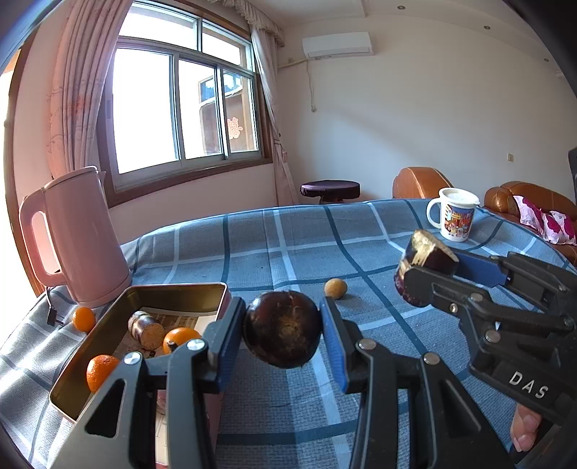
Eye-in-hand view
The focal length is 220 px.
### Give the depth of pixel (258, 193) relative to the camera. Roughly is fine.
Depth: 2.16 m.

### Relative to pixel (111, 209), how far back does pixel (252, 152) sit? Roughly is fine.
1.23 m, approximately.

### depth from camera for pixel (154, 173)
Roughly is fine.
1.13 m, roughly.

